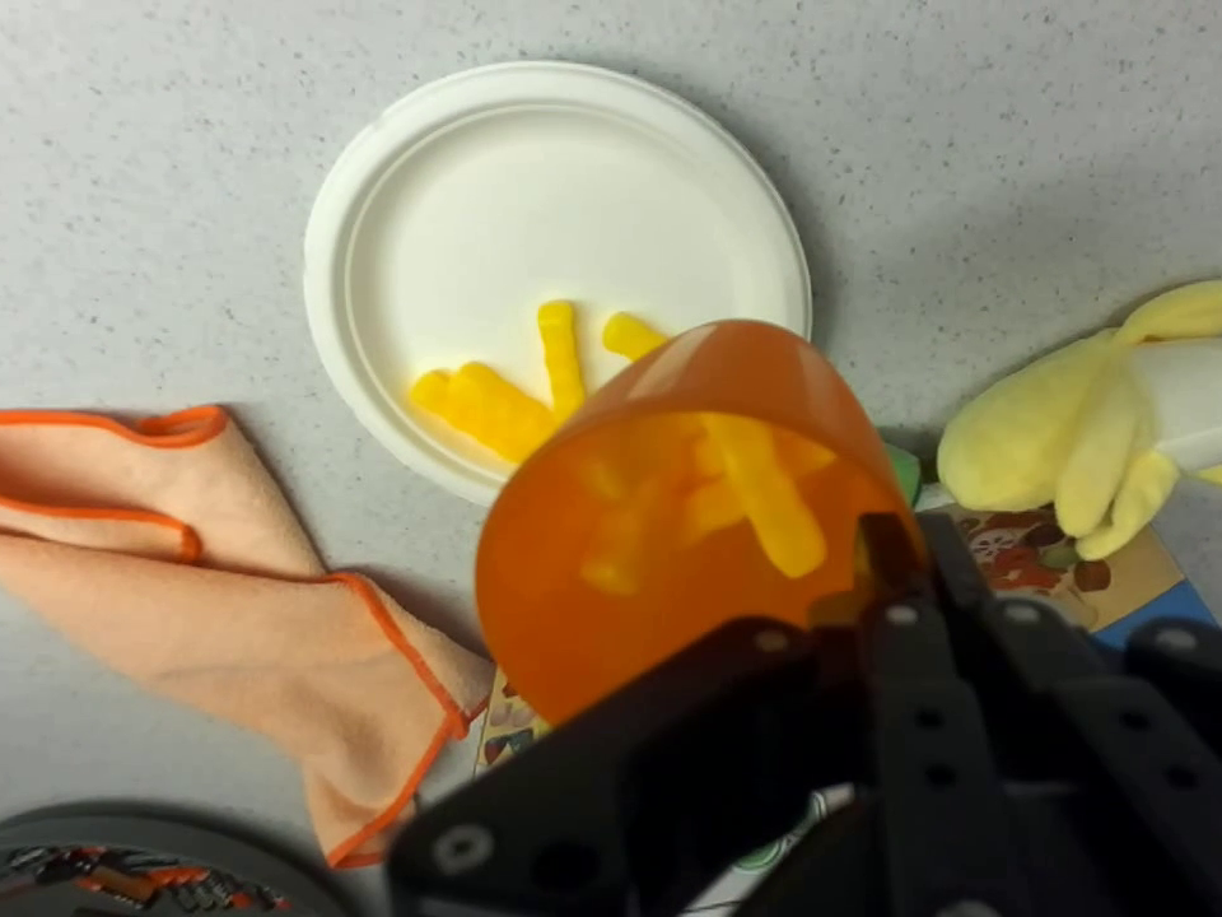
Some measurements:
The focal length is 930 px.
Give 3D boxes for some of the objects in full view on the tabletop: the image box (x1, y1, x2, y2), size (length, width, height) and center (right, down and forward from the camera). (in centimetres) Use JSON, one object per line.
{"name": "white plate", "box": [304, 62, 811, 504], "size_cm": [17.1, 12.8, 2.0], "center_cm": [-2.8, -6.7, 33.3]}

